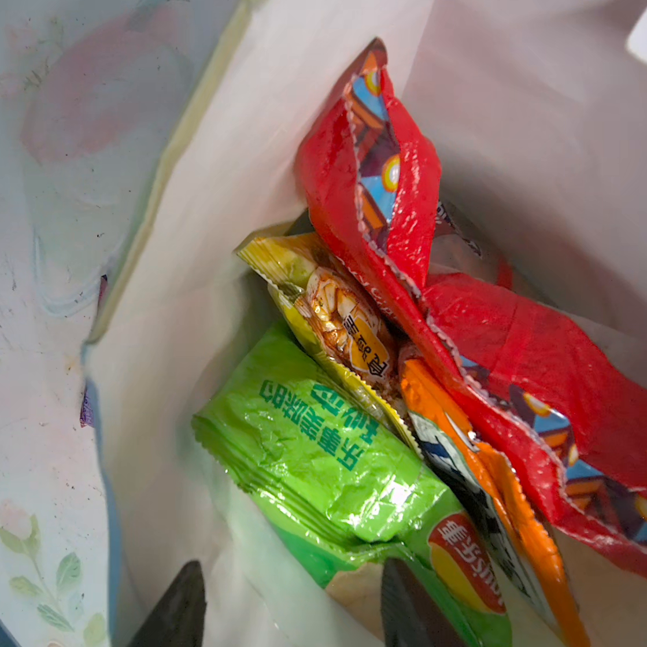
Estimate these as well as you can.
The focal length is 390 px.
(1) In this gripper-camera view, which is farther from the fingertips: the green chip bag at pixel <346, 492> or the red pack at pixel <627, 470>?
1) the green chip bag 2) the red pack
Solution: 2)
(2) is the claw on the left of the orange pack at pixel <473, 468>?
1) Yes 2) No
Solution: 1)
